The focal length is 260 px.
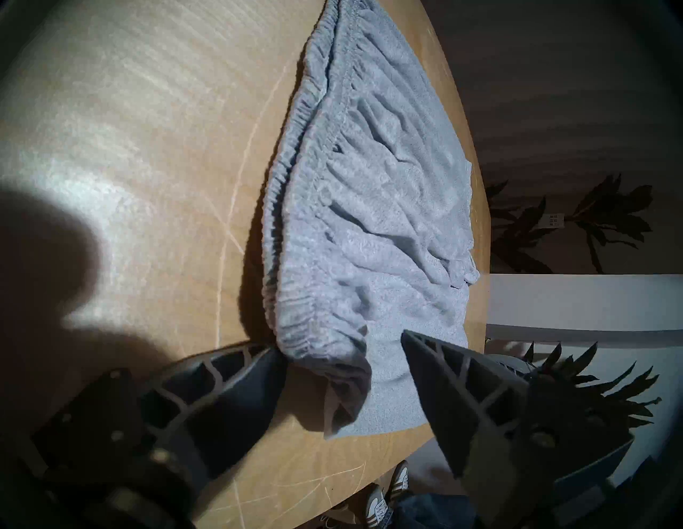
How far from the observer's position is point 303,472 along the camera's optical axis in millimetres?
122

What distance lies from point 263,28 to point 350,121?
67 mm

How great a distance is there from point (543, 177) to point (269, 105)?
1678 millimetres

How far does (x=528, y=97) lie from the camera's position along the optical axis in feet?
2.886

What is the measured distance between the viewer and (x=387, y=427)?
7.47 inches

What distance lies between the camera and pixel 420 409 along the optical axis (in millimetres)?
240

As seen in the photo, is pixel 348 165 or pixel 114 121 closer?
pixel 114 121

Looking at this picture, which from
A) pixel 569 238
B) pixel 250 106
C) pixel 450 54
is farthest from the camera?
pixel 569 238

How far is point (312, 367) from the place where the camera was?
99 mm

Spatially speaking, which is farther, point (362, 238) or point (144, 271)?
point (362, 238)

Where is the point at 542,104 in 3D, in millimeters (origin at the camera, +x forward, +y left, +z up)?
(882, -839, 650)

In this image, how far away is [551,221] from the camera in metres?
1.216

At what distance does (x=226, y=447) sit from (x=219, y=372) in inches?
0.85

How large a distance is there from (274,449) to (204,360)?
0.209 ft

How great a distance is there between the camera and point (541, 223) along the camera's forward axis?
48.85 inches

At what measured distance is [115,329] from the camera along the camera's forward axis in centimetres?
6.3

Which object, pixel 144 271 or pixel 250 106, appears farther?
pixel 250 106

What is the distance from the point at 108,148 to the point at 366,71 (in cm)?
16.0

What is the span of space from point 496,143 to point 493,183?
1.020 feet

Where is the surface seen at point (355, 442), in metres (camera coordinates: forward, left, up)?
(0.162, -0.012, -0.119)

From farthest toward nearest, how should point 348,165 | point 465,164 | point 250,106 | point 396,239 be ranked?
point 465,164, point 396,239, point 348,165, point 250,106

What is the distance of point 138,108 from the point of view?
65 mm

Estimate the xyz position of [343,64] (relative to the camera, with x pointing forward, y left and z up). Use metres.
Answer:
(0.137, -0.003, 0.114)
